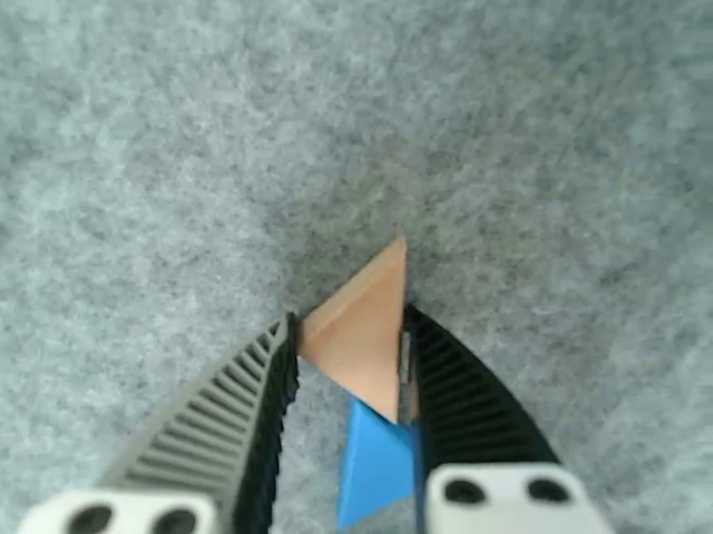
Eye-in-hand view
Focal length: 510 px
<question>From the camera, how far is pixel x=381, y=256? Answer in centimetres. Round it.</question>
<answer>About 11 cm.</answer>
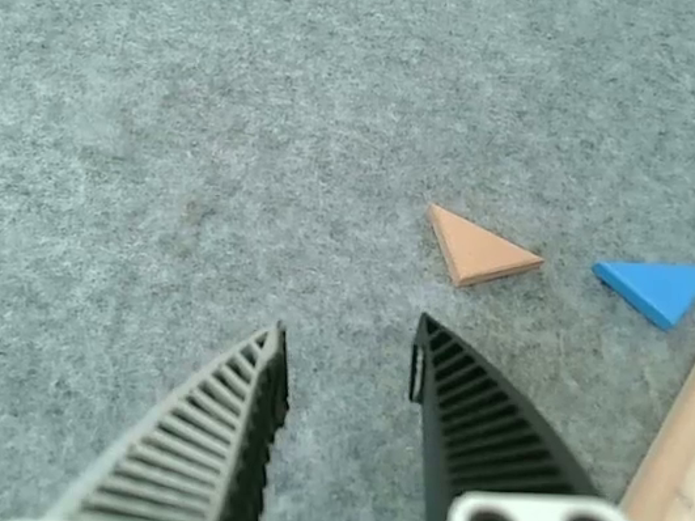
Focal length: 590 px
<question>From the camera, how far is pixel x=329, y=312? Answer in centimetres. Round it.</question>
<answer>About 22 cm.</answer>
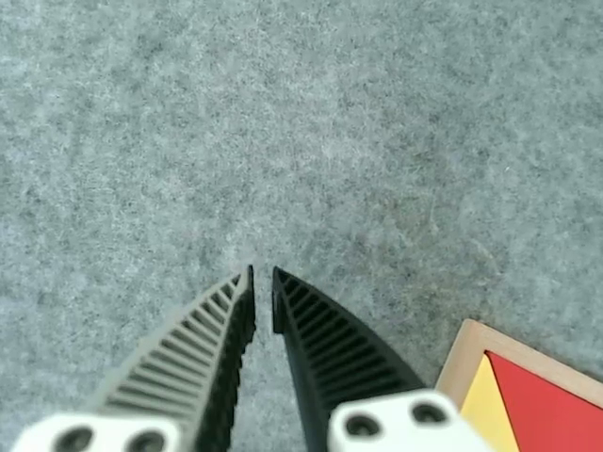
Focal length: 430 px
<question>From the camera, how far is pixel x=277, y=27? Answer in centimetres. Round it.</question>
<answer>About 19 cm.</answer>
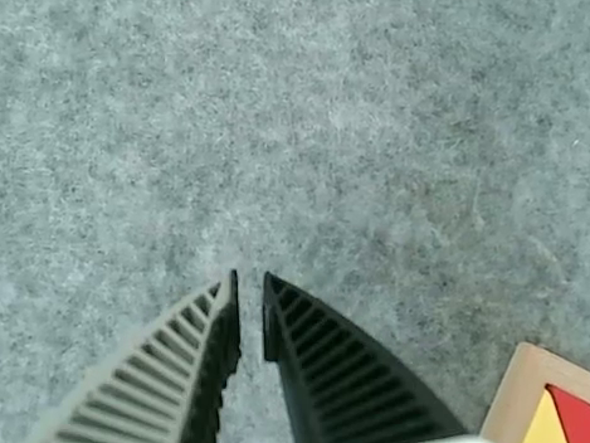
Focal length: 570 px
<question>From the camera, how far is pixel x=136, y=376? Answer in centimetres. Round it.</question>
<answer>About 10 cm.</answer>
